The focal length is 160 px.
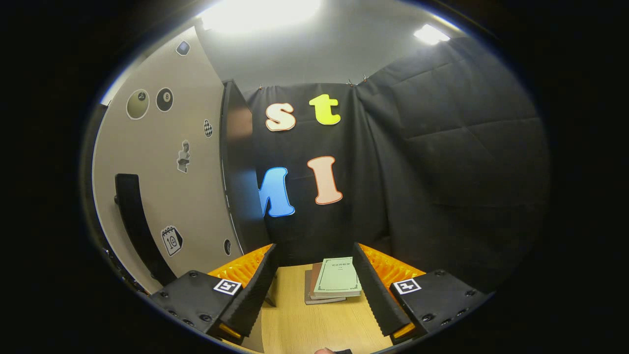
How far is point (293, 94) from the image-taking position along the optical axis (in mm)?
934

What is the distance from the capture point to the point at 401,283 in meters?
0.061

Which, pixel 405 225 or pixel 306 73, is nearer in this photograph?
pixel 405 225

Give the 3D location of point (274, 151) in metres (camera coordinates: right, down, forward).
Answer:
(-0.239, -0.197, 0.890)

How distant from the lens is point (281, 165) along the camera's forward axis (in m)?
0.888

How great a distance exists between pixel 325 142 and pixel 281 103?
1.367 feet

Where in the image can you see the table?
(314, 324)

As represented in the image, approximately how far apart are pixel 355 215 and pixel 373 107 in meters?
0.741

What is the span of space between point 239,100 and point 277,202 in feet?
2.033

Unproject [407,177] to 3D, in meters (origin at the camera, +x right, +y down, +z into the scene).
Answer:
(0.428, -0.019, 0.644)

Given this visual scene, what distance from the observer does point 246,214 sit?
425 mm

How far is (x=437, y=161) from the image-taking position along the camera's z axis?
0.487 m

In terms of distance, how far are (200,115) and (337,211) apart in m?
0.839

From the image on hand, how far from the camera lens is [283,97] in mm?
916

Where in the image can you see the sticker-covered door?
[162, 187]

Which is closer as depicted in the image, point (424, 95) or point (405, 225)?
point (424, 95)

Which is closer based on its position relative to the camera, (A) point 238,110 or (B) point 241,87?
(A) point 238,110

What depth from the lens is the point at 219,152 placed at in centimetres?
32.5

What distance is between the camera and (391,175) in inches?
28.37
